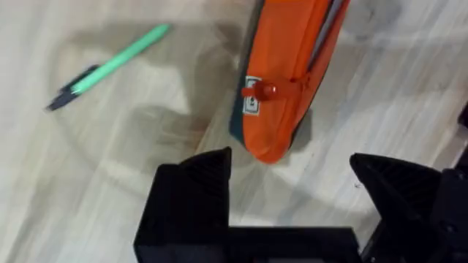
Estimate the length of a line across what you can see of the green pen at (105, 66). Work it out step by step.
Physical size ≈ 14.4 cm
Endpoints: (48, 107), (166, 24)
Size in the image = √((166 - 48)² + (107 - 24)²) = 144 px
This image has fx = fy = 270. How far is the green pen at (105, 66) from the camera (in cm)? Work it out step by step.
Distance from the camera = focal length · physical size / size in the image = 270 · 14.4 / 144 = 27.0 cm
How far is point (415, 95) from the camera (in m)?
0.353
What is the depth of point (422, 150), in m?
0.376
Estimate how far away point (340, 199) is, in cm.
36.6
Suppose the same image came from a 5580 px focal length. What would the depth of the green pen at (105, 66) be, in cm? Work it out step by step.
Distance from the camera = focal length · physical size / size in the image = 5580 · 14.4 / 144 = 558.0 cm
